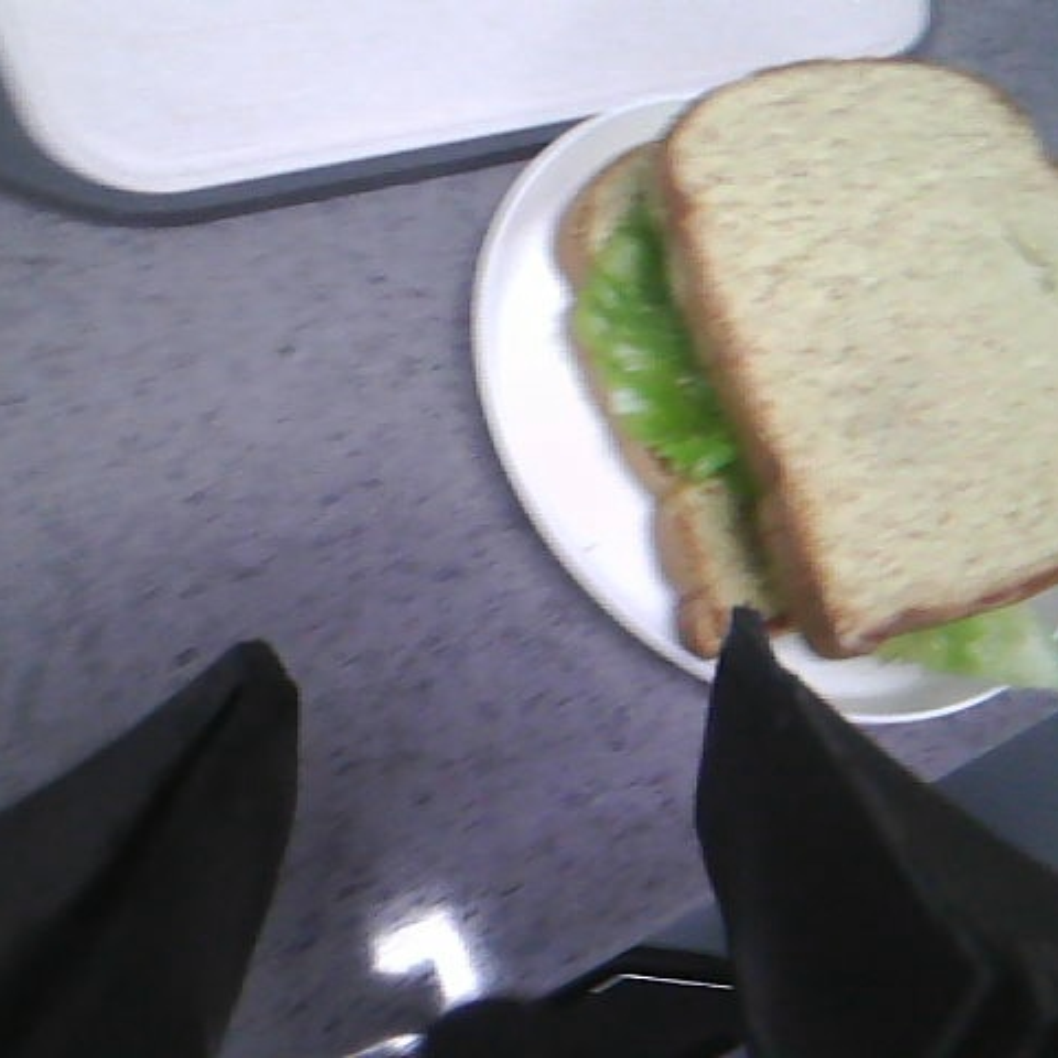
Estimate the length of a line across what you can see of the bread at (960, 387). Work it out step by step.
Physical size: about 13.8 cm
Opposite edges: (850, 62), (1031, 594)
Size in the image = sqrt((1031 - 850)^2 + (594 - 62)^2) = 562 px
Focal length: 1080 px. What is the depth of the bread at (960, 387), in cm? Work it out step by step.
Depth = focal length * physical size / size in the image = 1080 * 13.8 / 562 = 26.5 cm
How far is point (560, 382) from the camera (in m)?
0.287
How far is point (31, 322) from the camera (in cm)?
25.3
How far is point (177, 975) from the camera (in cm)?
8.8
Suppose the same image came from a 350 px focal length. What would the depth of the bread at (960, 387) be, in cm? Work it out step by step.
Depth = focal length * physical size / size in the image = 350 * 13.8 / 562 = 8.6 cm
